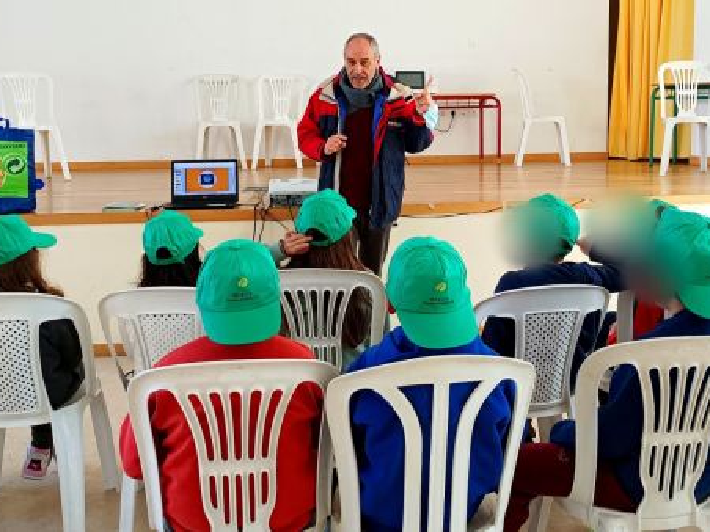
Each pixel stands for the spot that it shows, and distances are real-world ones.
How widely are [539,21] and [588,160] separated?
54.6 inches

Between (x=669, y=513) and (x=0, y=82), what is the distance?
6960 mm

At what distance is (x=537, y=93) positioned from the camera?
374 inches

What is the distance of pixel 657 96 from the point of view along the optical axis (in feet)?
29.2

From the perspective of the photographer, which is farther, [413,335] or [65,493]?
[65,493]

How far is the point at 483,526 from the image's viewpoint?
1.91 m

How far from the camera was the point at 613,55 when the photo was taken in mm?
9890

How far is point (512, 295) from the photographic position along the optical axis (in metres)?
2.48

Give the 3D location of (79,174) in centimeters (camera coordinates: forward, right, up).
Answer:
(828, -228, 75)

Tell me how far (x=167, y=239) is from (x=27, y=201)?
2.44m

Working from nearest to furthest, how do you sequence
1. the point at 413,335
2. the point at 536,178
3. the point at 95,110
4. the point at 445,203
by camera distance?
the point at 413,335, the point at 445,203, the point at 536,178, the point at 95,110

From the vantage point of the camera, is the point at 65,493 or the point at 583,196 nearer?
the point at 65,493

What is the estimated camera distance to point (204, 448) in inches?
70.5

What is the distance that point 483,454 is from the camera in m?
1.86

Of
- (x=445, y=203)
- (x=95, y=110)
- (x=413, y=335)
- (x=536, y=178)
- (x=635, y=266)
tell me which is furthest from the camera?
(x=95, y=110)

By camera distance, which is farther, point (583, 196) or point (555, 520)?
point (583, 196)

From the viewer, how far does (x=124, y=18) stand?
8.72 meters

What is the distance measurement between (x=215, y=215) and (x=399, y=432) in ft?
10.1

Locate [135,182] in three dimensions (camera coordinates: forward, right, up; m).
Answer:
(7.23, -1.58, 0.60)

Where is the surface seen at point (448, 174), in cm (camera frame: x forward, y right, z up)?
(774, 71, 70)

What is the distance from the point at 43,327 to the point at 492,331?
3.76 ft

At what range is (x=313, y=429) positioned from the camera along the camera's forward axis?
187cm

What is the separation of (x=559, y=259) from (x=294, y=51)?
6567 millimetres
